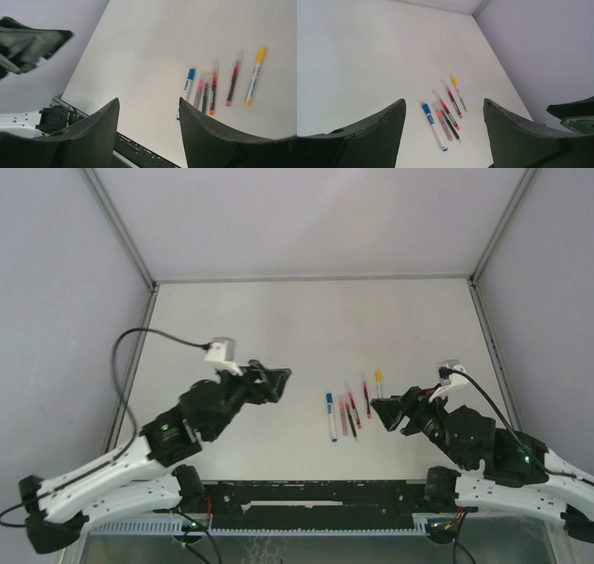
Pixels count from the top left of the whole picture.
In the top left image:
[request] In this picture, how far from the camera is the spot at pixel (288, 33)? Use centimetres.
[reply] Approximately 35.0 cm.
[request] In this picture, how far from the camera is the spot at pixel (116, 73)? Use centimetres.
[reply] Approximately 61.4 cm.
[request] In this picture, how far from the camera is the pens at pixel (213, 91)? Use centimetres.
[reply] Approximately 38.6 cm.
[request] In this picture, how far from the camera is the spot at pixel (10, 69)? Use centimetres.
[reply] Approximately 23.3 cm.
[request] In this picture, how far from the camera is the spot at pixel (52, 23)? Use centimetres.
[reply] Approximately 73.7 cm.
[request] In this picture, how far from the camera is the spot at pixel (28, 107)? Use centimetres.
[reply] Approximately 73.2 cm.
